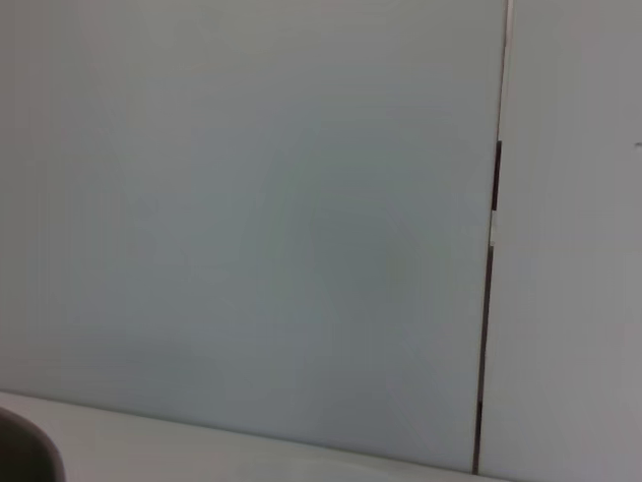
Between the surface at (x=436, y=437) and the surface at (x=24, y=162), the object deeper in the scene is the surface at (x=24, y=162).
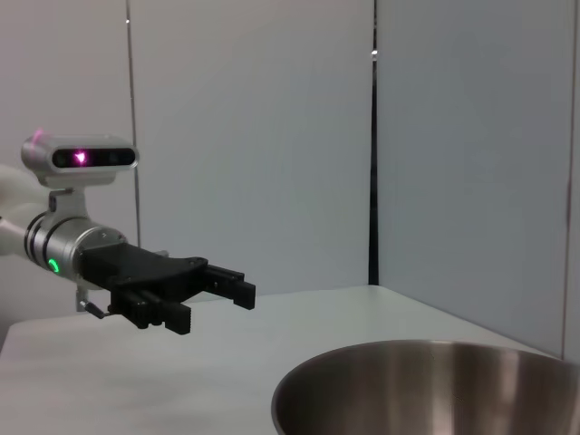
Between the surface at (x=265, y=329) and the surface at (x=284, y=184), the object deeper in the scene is the surface at (x=284, y=184).
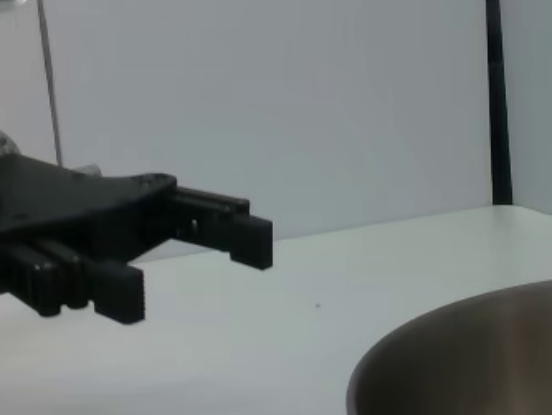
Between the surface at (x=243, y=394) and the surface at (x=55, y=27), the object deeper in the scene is the surface at (x=55, y=27).
